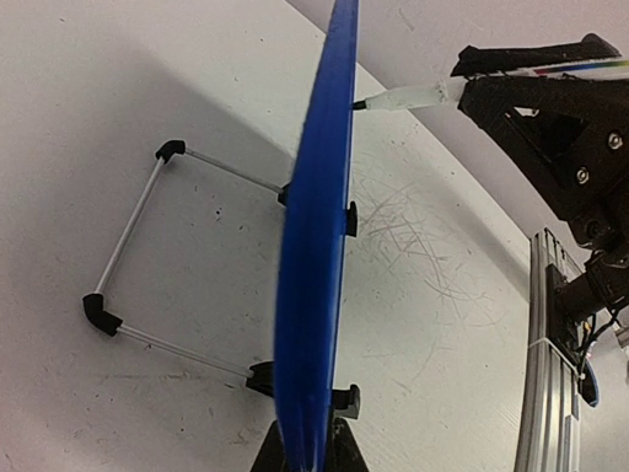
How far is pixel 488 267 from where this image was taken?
51.5 cm

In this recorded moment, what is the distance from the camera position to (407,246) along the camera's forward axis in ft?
1.39

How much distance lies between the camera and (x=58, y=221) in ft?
0.71

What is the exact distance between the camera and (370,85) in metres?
0.66

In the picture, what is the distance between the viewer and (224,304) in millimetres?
258

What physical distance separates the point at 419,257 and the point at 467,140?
0.35m

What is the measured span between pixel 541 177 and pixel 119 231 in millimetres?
232

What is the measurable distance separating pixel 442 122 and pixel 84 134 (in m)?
0.58

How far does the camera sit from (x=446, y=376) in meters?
0.34

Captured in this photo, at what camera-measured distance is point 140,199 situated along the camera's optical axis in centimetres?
26.3

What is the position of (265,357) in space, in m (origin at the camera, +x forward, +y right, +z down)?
(0.252, -0.030, 0.075)

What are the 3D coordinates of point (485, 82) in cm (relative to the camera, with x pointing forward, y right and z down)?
(13.2, 6.0, -5.3)

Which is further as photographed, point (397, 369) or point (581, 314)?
point (581, 314)

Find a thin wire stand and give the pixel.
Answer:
(132,228)

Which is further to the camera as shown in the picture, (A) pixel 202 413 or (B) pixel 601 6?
(B) pixel 601 6

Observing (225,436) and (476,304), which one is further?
(476,304)

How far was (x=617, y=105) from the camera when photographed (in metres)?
0.12

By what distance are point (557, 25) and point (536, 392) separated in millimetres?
552
